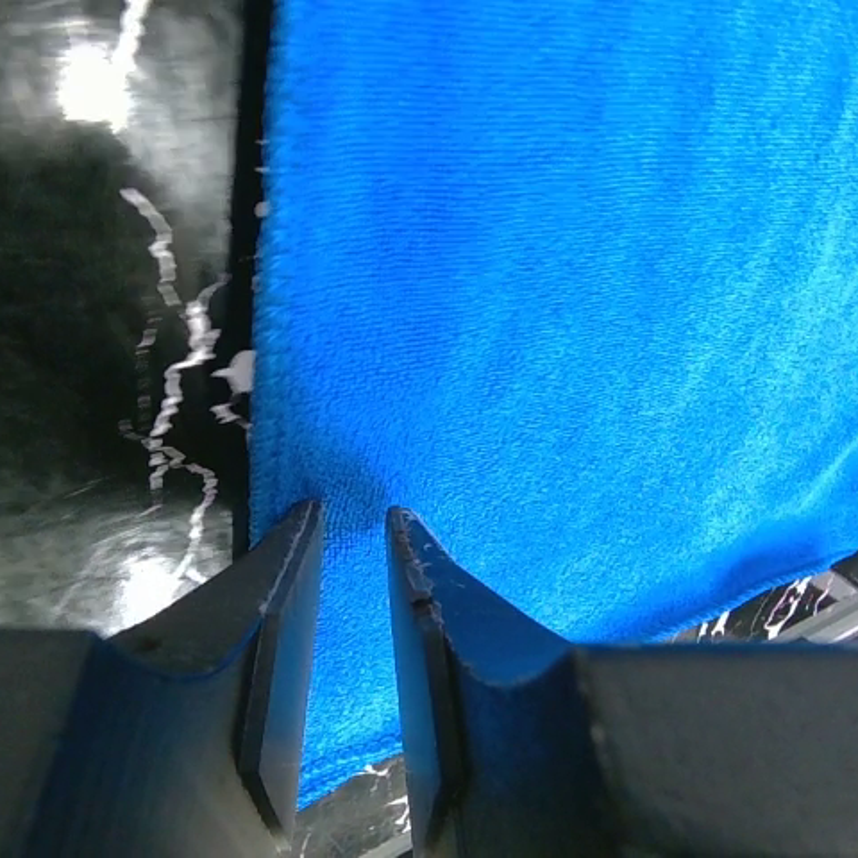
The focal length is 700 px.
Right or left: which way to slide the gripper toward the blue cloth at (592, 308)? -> Right, as far as I can tell.
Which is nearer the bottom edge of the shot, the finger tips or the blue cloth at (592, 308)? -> The finger tips are nearer the bottom of the shot than the blue cloth at (592, 308).
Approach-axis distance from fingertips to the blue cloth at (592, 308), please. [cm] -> About 4.8 centimeters along the axis.
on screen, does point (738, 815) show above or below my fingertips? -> Point (738, 815) appears below the fingertips in the photo.
